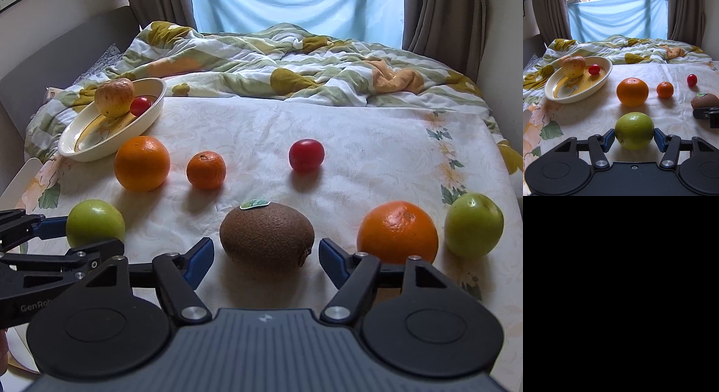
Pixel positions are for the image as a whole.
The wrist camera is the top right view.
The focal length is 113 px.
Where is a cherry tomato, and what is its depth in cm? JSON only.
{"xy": [594, 69], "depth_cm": 27.2}
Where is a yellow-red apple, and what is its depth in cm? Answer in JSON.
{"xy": [574, 66], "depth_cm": 24.5}
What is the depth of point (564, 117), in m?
0.199
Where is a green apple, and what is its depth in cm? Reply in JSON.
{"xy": [634, 130], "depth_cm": 12.0}
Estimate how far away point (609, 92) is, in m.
0.244
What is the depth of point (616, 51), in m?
0.753
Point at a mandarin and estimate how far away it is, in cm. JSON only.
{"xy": [665, 89], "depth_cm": 21.2}
